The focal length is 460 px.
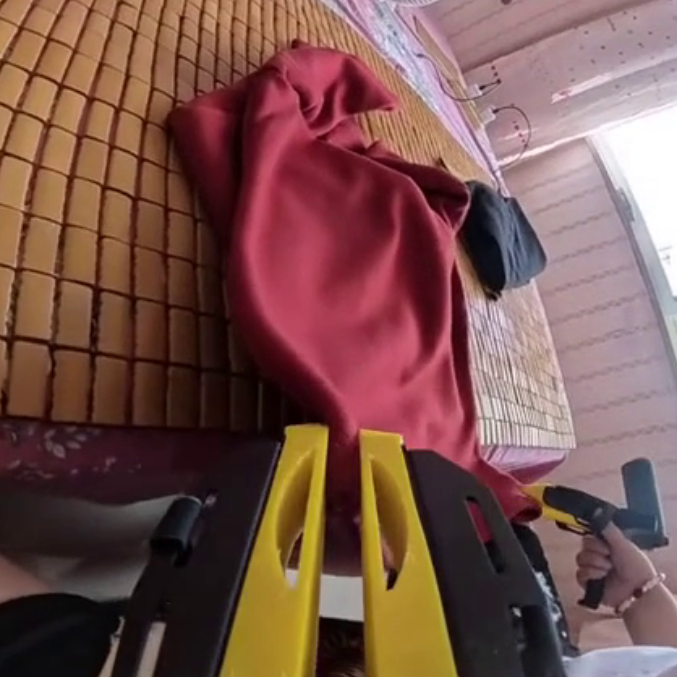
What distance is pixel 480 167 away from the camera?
52.82 inches

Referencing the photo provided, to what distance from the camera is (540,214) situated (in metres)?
2.09

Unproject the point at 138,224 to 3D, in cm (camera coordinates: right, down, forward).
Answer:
(-13.2, -8.0, 29.0)

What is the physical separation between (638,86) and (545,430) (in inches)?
73.90

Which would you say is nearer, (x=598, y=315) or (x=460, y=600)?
(x=460, y=600)

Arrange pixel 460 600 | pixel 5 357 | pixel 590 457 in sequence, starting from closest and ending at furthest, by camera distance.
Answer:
pixel 460 600 → pixel 5 357 → pixel 590 457

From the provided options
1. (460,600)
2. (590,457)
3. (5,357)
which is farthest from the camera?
(590,457)

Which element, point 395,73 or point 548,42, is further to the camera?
point 548,42

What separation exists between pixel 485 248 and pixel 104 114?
0.76 metres

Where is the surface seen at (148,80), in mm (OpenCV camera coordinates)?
(-159, -225, 345)

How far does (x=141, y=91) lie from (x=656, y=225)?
7.584 feet

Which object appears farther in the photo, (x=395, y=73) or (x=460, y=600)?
(x=395, y=73)

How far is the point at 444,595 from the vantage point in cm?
7.0

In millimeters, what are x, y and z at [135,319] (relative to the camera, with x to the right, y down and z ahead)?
(-122, -14, 265)

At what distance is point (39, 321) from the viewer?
21.7cm

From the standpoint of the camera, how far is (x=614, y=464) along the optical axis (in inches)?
64.57

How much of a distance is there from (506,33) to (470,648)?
2770 mm

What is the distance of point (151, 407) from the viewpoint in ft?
0.84

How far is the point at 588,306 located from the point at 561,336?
183 mm

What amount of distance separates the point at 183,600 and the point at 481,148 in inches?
67.10

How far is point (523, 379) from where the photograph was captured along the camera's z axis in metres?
0.91

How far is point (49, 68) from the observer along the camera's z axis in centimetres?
26.7

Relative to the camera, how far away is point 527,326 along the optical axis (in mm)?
1089
